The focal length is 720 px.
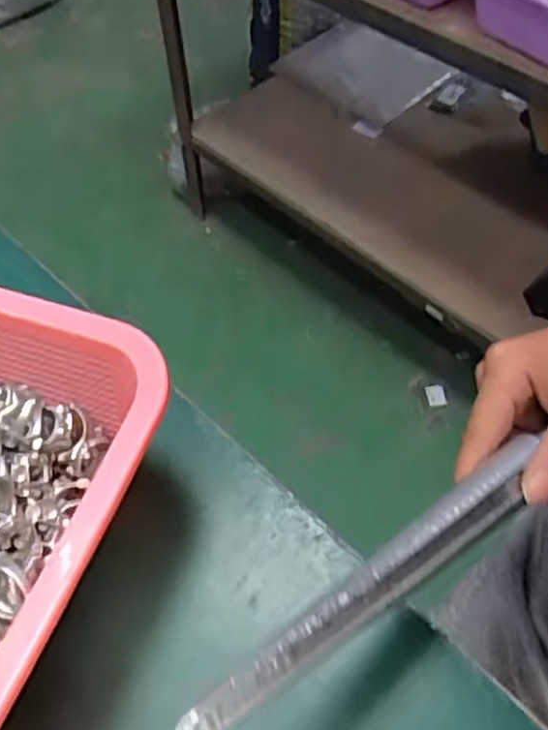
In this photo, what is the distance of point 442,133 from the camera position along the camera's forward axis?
139.7 centimetres

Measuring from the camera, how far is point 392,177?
1367mm

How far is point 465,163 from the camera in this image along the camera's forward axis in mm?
1369

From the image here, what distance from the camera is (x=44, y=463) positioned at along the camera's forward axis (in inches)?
12.38

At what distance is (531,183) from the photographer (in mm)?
1327

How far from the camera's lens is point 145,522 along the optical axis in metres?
0.323

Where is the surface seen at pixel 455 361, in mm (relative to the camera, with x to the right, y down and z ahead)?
(318, -6, 1274)

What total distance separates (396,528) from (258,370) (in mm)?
355

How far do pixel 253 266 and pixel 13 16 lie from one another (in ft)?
4.379

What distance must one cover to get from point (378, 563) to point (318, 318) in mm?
1121

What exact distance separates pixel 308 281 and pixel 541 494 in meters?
1.155

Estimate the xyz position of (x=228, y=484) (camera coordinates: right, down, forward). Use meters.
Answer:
(-0.021, 0.055, 0.330)

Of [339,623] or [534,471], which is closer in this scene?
[339,623]

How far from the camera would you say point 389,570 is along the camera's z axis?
9.73 inches

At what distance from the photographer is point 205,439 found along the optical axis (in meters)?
0.340

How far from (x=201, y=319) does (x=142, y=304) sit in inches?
4.52

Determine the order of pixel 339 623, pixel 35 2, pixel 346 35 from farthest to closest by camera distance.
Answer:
pixel 35 2 → pixel 346 35 → pixel 339 623

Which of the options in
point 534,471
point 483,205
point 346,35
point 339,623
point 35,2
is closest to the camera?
point 339,623

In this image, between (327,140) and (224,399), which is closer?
(224,399)

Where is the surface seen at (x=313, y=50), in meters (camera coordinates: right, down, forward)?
(0.083, -0.670, 1.533)

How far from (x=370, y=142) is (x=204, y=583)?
1230 mm

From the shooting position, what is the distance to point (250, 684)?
0.214 meters

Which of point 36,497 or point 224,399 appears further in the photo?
point 224,399
